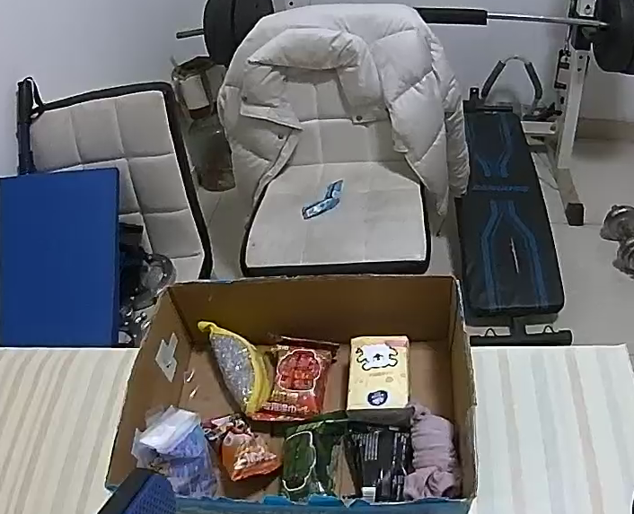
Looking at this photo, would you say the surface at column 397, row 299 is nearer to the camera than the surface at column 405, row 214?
Yes
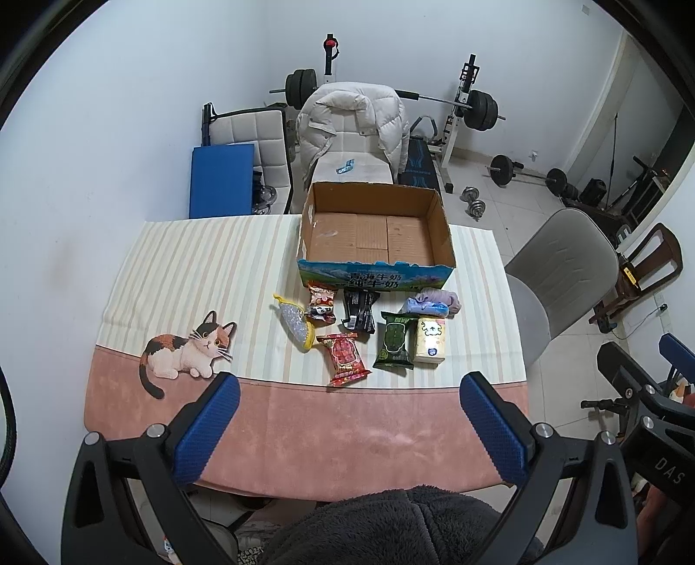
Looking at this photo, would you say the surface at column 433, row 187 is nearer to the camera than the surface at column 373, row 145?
No
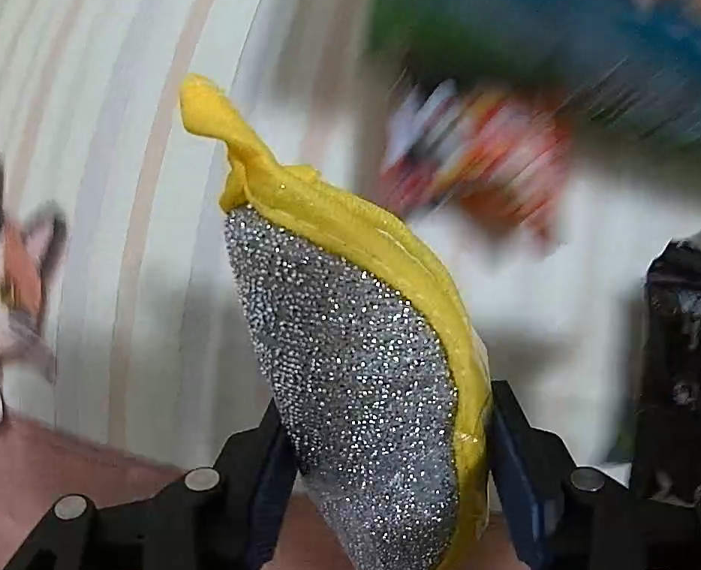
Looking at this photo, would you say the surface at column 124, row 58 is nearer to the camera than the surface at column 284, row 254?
No
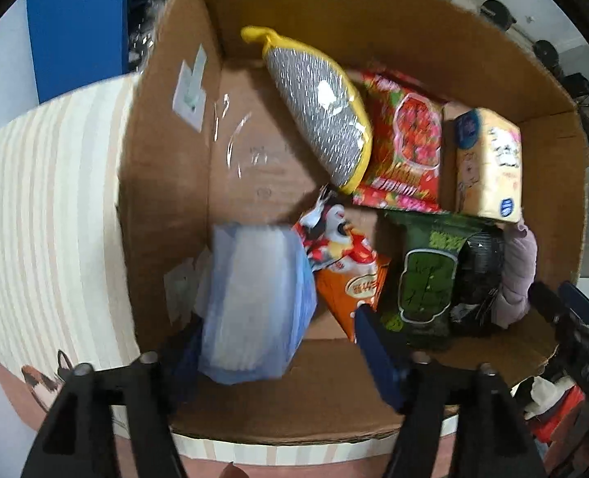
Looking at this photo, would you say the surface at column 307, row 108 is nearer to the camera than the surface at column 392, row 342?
No
